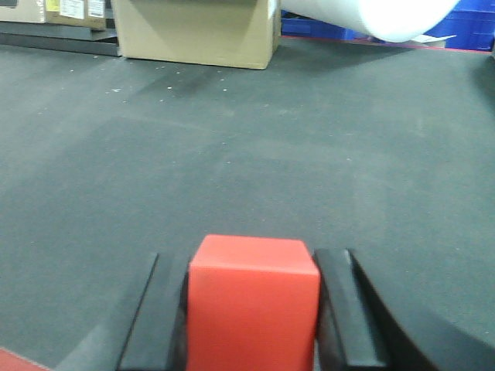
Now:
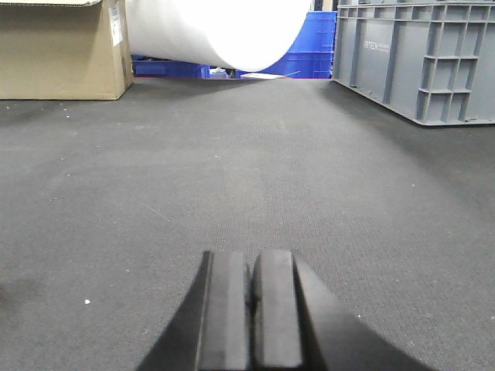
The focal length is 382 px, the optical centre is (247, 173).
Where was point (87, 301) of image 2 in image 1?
hidden
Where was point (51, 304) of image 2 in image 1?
hidden
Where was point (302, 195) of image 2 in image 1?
[422, 222]
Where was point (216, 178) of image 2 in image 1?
[346, 185]
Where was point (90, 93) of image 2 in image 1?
[243, 63]
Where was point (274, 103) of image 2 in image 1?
[416, 88]
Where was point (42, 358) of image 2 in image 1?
hidden
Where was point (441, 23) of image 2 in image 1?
out of view
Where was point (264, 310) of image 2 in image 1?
out of view
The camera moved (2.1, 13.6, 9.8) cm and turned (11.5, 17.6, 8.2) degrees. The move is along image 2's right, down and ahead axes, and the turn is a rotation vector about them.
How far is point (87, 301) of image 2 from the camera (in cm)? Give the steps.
Match in image 1: hidden, so can't triangulate
Depth ≈ 32.1 cm
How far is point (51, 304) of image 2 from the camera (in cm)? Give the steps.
Match in image 1: hidden, so can't triangulate
Depth ≈ 31.8 cm
